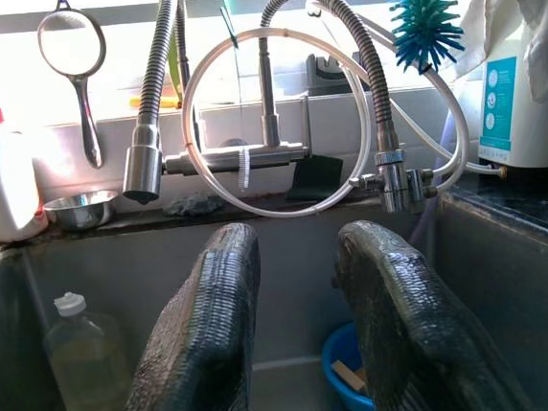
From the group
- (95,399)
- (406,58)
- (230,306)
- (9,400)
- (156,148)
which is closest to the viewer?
(230,306)

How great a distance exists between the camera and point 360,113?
0.520 meters

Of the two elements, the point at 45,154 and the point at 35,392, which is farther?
the point at 45,154

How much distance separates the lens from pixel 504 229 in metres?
0.370

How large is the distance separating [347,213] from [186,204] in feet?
0.681

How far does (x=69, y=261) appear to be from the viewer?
46.9 cm

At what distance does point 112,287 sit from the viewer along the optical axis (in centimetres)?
48.4

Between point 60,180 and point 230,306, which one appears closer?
point 230,306

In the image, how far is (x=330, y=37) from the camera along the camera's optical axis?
503 mm

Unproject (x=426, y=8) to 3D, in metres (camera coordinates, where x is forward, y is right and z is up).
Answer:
(0.334, 0.134, 0.173)

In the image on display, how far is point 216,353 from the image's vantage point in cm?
5.6

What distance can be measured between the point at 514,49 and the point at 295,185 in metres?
0.295

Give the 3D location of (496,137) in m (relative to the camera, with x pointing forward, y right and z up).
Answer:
(0.465, 0.271, 0.083)

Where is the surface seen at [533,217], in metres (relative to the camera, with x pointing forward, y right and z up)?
(0.360, 0.246, -0.012)

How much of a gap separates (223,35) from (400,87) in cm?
25.0

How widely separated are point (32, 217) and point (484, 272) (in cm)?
52.7

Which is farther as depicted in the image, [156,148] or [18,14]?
[18,14]

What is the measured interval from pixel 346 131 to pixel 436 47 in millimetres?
200

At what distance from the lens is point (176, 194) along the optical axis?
0.499m

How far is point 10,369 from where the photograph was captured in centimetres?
40.7

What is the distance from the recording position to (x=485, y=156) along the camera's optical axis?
492mm

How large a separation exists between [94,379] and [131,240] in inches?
6.67

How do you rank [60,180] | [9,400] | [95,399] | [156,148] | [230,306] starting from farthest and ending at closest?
[60,180] > [95,399] > [9,400] > [156,148] > [230,306]
